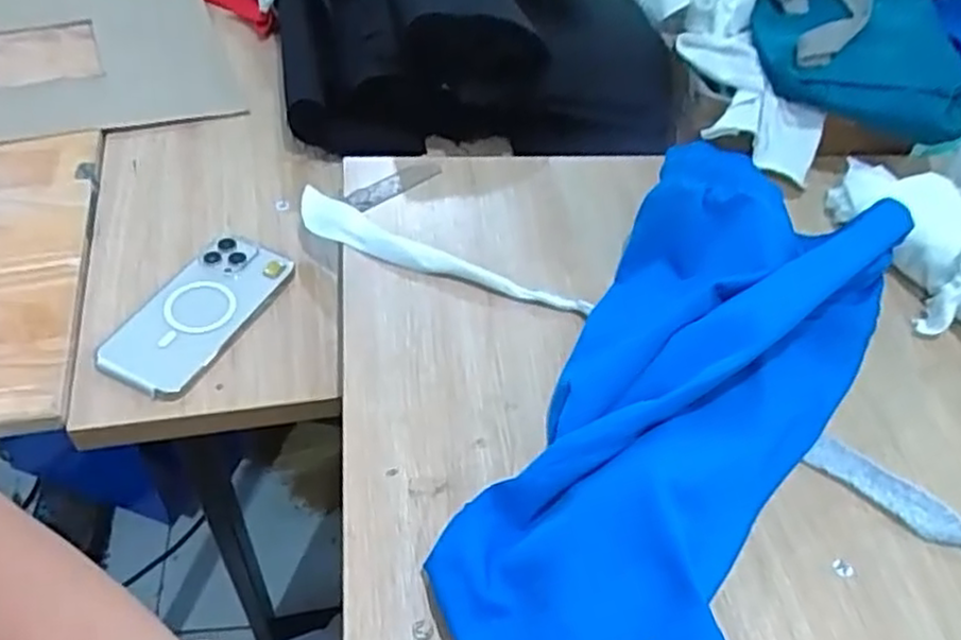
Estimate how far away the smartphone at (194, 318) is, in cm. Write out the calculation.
Edge pixels: (125, 385), (263, 247)
Actual size across the view ≈ 15.6 cm
Size in pixels = √((263 - 125)² + (385 - 247)²) = 195 px
Focal length ≈ 750 px
Distance from the camera = focal length · actual size / size in pixels = 750 · 15.6 / 195 = 60.0 cm
